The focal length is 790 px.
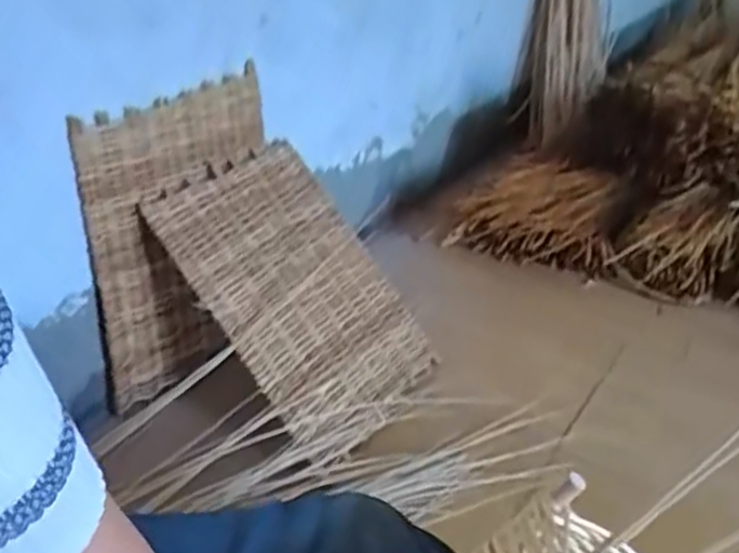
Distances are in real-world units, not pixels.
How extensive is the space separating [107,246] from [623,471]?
969 mm

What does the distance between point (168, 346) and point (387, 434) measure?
37.9 centimetres

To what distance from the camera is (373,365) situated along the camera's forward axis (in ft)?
3.998

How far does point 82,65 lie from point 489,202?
80.7cm

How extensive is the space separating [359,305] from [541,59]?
972 mm

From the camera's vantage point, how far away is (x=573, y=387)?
1391 millimetres

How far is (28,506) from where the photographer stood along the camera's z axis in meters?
0.297

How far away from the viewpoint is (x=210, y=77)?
1121 millimetres

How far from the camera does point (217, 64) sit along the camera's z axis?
1.123m

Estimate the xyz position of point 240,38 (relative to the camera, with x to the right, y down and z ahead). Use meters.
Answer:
(-0.193, -0.356, 1.182)

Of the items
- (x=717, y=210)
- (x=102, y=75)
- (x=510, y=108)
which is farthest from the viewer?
(x=510, y=108)

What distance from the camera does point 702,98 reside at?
1.445 meters

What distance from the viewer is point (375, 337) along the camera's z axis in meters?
1.247

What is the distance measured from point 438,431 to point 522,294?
1.637ft

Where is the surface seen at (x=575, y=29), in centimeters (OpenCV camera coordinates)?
(49.9, -59.8, 191.9)

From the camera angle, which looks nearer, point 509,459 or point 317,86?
point 509,459

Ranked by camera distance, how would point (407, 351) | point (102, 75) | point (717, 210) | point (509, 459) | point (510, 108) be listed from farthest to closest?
1. point (510, 108)
2. point (717, 210)
3. point (407, 351)
4. point (509, 459)
5. point (102, 75)

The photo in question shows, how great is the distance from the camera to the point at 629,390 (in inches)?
52.63

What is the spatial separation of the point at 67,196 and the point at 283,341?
0.348 m

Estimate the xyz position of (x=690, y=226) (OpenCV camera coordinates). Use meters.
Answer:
(0.594, -0.093, 1.463)

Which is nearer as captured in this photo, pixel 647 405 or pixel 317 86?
pixel 647 405

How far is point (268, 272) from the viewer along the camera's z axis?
3.804 feet

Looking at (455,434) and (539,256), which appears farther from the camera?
(539,256)
